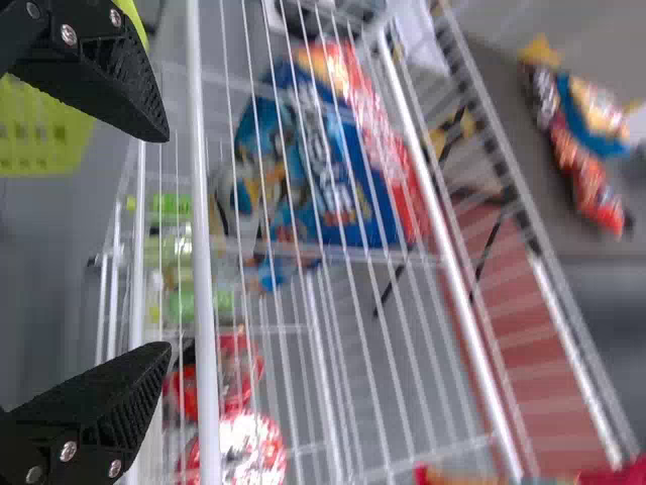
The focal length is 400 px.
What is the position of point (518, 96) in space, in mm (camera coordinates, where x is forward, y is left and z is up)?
(1226, -592, 447)

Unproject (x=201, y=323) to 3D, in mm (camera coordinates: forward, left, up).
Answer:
(249, 79, -53)

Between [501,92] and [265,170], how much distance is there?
976mm

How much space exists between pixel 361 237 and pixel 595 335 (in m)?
2.576

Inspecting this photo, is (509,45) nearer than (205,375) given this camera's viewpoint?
No

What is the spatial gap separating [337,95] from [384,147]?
0.081m

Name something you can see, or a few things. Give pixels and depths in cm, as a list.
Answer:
- blue bag [327, 168]: 44.0 cm

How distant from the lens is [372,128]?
459 mm

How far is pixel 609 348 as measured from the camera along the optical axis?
240.4 cm

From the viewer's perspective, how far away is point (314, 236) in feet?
1.416

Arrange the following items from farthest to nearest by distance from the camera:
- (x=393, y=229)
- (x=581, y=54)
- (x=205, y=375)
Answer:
(x=581, y=54), (x=393, y=229), (x=205, y=375)

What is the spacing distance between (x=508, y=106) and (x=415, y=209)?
2.967 feet

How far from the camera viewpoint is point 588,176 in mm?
1064

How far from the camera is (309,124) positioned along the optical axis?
1.498 ft

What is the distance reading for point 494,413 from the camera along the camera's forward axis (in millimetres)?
350

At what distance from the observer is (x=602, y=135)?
122.2 centimetres

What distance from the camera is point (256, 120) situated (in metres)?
0.482

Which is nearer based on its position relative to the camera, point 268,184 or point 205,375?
point 205,375
